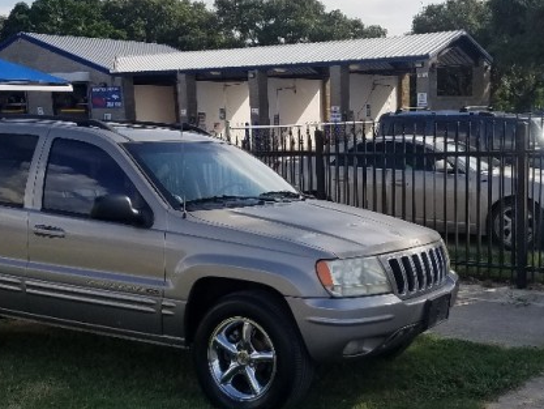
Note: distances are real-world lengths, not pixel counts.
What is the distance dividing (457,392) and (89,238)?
2.74 m

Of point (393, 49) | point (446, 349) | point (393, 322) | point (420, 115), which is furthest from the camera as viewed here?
point (393, 49)

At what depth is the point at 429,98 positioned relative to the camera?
122 feet

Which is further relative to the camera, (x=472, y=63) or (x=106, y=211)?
(x=472, y=63)

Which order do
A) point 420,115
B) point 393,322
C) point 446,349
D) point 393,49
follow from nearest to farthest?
point 393,322 → point 446,349 → point 420,115 → point 393,49

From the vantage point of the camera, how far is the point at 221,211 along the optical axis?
19.1ft

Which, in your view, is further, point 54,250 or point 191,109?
point 191,109

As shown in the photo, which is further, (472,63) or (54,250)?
(472,63)

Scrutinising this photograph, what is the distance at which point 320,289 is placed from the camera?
16.8ft

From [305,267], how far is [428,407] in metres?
1.30

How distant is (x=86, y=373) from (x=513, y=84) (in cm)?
5434

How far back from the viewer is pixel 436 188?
1066 cm

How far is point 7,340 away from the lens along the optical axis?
298 inches

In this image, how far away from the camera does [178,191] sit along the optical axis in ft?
19.7

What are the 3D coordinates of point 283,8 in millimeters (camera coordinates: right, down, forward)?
(1003, -16017, 70375)

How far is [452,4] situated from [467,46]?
107 ft

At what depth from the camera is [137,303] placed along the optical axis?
5782 mm

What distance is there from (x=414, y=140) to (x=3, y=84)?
548 inches

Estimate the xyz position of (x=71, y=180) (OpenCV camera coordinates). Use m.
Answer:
(-1.43, -0.17, 6.27)

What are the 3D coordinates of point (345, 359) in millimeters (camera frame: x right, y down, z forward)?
(453, 960, 5258)

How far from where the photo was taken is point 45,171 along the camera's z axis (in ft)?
21.0

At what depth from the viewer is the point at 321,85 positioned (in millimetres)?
38082

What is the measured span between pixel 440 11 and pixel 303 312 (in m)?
66.7
